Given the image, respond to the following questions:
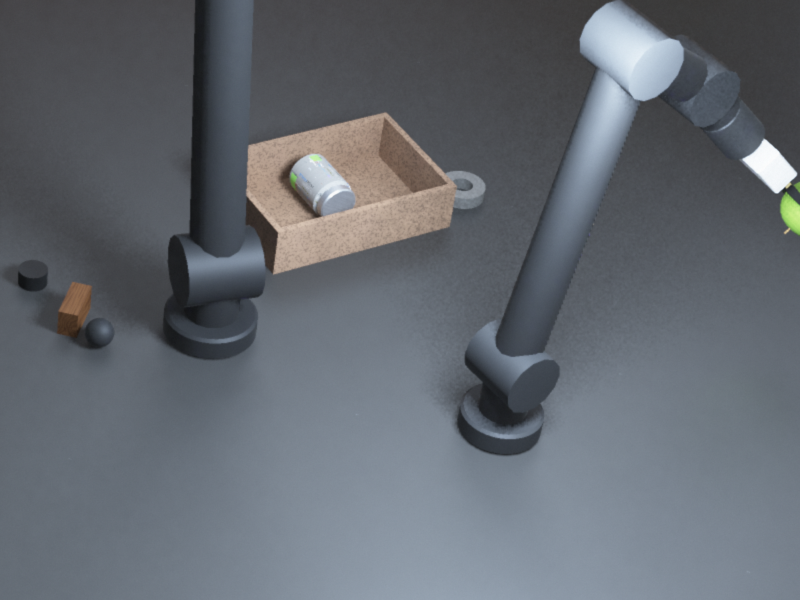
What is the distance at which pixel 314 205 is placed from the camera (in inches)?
137.40

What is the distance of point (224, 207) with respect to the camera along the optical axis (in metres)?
3.137

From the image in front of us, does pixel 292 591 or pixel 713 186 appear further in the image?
pixel 713 186

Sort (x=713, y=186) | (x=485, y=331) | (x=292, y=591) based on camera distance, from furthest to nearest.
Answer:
(x=713, y=186) → (x=485, y=331) → (x=292, y=591)

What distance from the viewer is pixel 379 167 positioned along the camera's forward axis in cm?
363.5

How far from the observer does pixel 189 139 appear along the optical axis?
3632mm

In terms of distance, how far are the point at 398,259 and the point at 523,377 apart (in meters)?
0.442

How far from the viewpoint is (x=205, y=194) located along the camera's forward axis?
312.9 cm

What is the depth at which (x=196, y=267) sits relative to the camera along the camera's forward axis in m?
3.159

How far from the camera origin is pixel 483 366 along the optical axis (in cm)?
312.2

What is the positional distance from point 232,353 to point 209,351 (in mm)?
34

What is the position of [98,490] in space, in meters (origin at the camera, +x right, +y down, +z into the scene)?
(-0.379, 0.240, 3.017)

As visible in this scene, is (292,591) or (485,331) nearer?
(292,591)

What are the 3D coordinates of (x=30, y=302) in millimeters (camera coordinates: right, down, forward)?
(-506, 3, 3285)

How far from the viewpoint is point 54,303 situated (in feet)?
10.794

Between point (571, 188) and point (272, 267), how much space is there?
590 mm

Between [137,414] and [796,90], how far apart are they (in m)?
1.391
